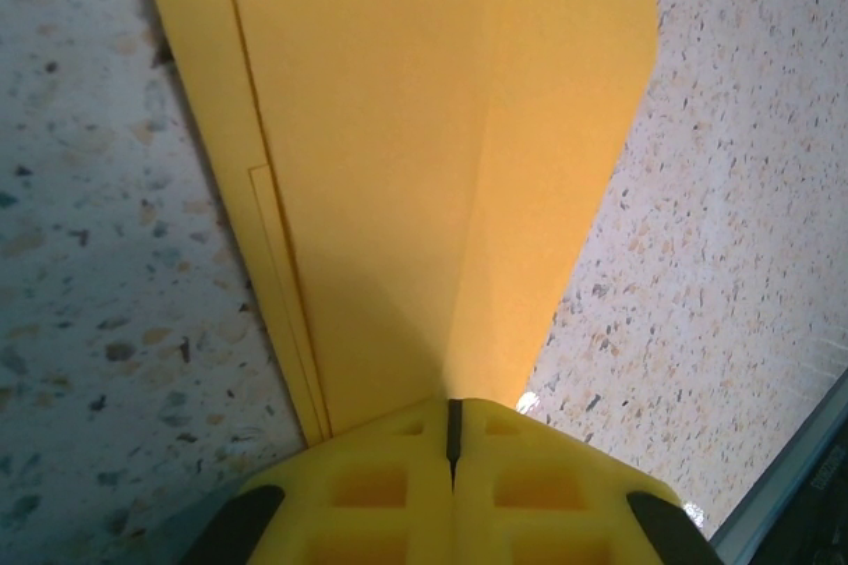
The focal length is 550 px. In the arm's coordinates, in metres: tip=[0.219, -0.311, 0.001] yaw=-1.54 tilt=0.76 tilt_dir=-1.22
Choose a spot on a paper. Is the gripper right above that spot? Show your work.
Paper: at (433, 105)
Spot straight below the gripper: (443, 422)
Offset right in the picture: about -0.001 m
Offset up in the picture: about 0.054 m
Picture right, in the arm's axes = (cos(yaw), sin(yaw)) = (cos(-1.54), sin(-1.54)) = (0.031, -1.000)
Picture up, in the arm's axes = (-sin(yaw), cos(yaw)) = (1.000, 0.031)
Move = offset right * picture right + offset up * picture up = -0.001 * (0.031, -1.000) + 0.054 * (1.000, 0.031) = (0.054, 0.003) m
Target = tip + move = (0.219, -0.311) + (0.054, 0.003) = (0.273, -0.308) m
Distance to move = sqrt(0.054^2 + 0.003^2) = 0.054 m
Lined up (within 0.02 m)? 0.054 >= 0.02, so no
